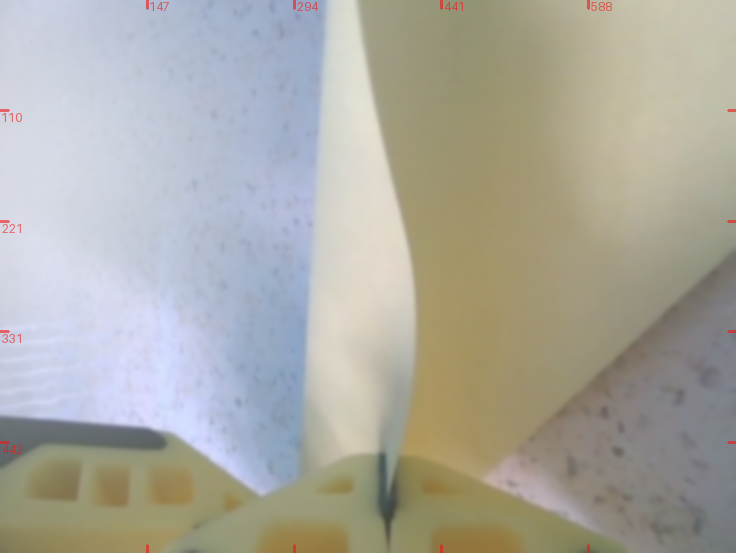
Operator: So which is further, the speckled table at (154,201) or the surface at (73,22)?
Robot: surface at (73,22)
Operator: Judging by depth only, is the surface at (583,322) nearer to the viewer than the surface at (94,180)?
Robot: yep
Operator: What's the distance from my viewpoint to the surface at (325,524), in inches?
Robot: 3
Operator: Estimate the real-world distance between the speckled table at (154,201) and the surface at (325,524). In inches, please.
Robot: 8
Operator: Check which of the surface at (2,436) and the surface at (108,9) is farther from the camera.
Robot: surface at (108,9)
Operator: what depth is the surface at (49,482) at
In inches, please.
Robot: 5
